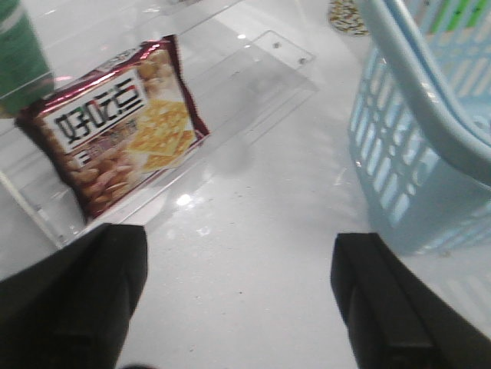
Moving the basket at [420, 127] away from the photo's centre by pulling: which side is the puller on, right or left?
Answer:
right
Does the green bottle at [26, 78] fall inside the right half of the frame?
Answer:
no
